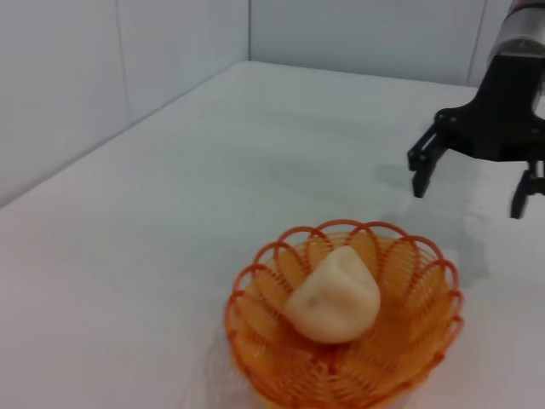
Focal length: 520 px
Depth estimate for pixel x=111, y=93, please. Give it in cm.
56.3 centimeters
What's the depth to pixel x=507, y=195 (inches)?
20.8 inches
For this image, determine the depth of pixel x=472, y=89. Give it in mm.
793 millimeters
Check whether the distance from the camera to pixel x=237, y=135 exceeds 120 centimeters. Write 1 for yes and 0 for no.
0
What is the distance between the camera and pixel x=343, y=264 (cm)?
33.4 centimeters
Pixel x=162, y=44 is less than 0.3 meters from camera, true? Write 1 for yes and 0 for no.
0
